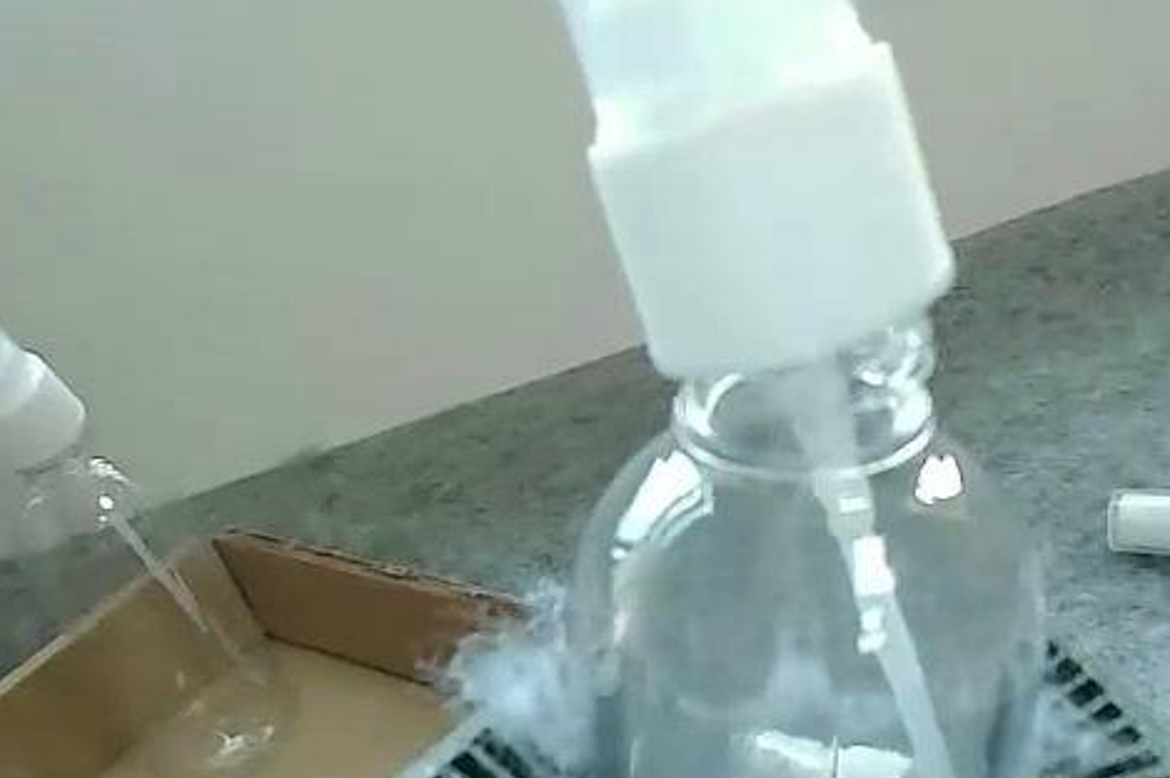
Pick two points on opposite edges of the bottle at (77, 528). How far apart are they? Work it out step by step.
Physical span ≈ 3.1 cm
Edges: (27, 565), (136, 487)
Span in pixels = √((136 - 27)² + (565 - 487)²) = 134 px
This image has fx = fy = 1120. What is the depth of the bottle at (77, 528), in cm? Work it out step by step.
Depth = focal length × physical span / span in pixels = 1120 × 3.1 / 134 = 25.9 cm
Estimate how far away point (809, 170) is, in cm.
7.0
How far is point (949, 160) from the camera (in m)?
0.483
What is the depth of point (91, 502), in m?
0.273
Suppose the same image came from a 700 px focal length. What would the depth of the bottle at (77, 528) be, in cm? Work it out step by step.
Depth = focal length × physical span / span in pixels = 700 × 3.1 / 134 = 16.2 cm
